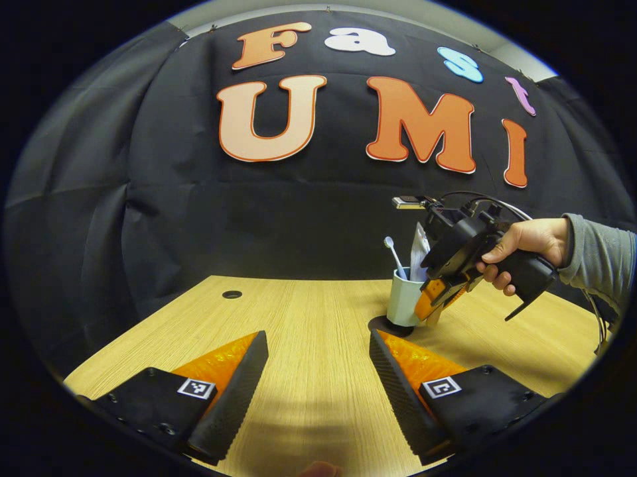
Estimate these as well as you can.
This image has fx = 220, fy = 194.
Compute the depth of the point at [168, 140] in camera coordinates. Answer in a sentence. The distance from the camera to the point at [168, 140] is 47.8 centimetres.
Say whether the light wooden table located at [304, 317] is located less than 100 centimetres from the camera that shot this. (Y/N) Y
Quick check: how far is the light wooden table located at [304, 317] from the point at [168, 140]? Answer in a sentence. The vector from the light wooden table located at [304, 317] to the point at [168, 140] has a length of 72.1 centimetres.
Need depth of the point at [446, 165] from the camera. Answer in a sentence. Relative to the camera, the point at [446, 165] sits at a depth of 53.5 centimetres.
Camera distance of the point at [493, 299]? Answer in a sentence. The estimated depth of the point at [493, 299] from the camera is 49.5 centimetres.
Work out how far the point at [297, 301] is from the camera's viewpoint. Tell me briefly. The point at [297, 301] sits 54.9 centimetres from the camera.
